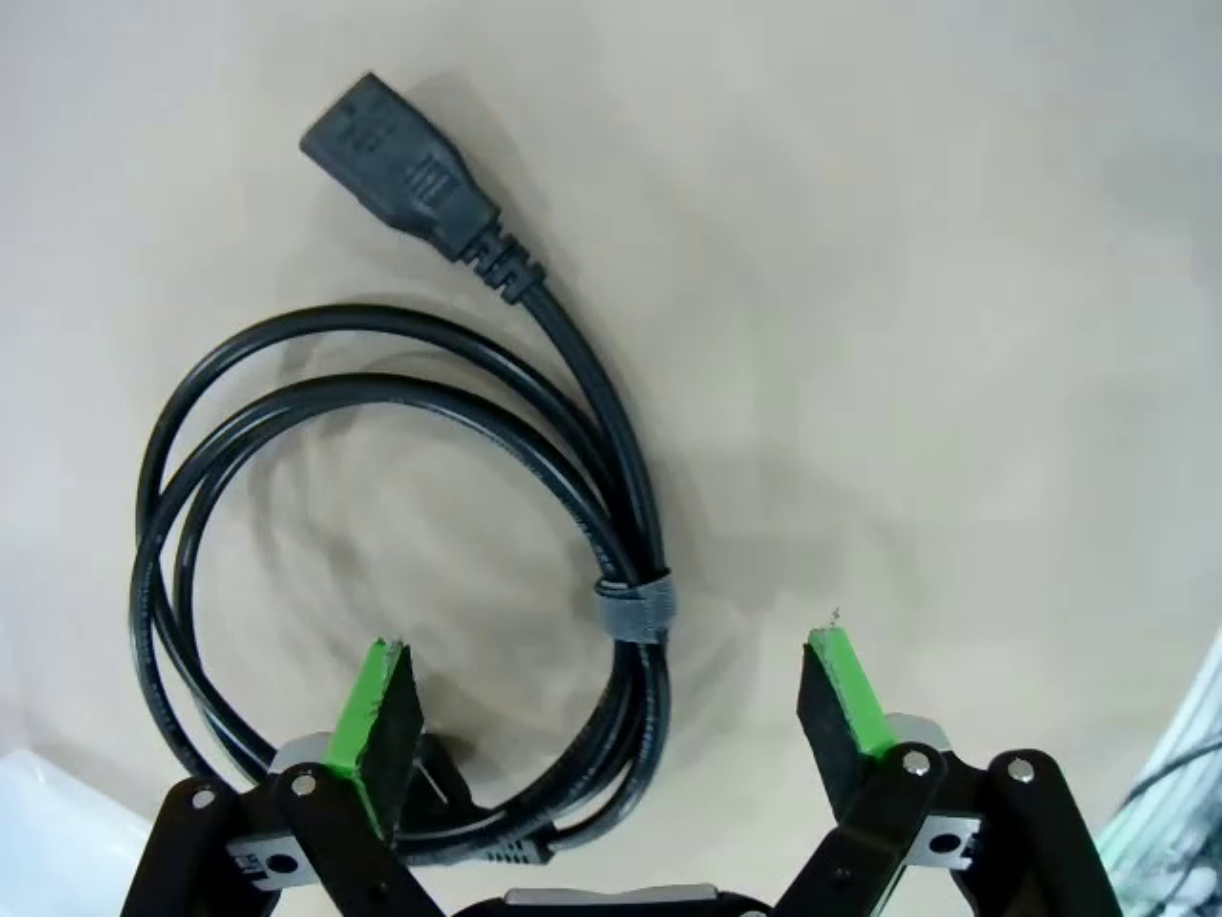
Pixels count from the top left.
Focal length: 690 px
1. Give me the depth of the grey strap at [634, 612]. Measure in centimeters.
Maybe 15.0 cm.
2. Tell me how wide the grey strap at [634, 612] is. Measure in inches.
That'd be about 0.7 in.
